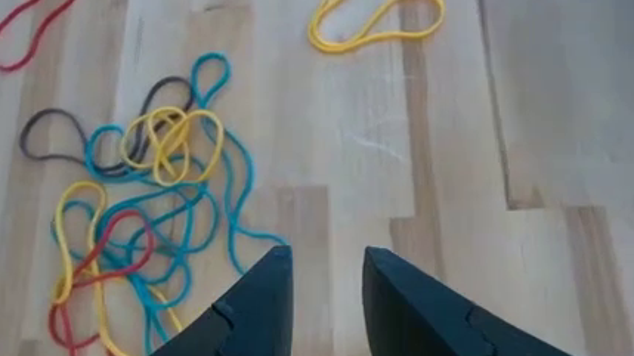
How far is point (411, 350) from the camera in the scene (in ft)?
0.255

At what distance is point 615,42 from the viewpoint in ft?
0.843

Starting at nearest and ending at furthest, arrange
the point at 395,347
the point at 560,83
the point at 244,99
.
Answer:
the point at 395,347
the point at 560,83
the point at 244,99

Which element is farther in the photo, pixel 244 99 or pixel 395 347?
pixel 244 99

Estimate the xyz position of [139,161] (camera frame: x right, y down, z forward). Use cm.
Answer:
(-10.5, -1.0, 28.0)

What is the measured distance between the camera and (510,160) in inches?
9.72

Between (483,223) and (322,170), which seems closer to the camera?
(483,223)

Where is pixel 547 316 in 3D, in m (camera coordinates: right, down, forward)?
(0.104, 0.063, 0.222)

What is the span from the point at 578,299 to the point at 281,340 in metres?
0.194

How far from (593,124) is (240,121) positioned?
0.184 m

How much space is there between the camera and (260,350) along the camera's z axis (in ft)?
0.202

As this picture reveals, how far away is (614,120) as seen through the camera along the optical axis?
24.5cm

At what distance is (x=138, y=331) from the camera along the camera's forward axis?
249 millimetres

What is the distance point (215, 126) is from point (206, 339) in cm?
22.6

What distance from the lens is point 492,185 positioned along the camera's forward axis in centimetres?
24.4

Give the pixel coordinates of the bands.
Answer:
(139, 222)

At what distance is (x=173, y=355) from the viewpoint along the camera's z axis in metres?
0.060

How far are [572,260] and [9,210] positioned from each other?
314mm
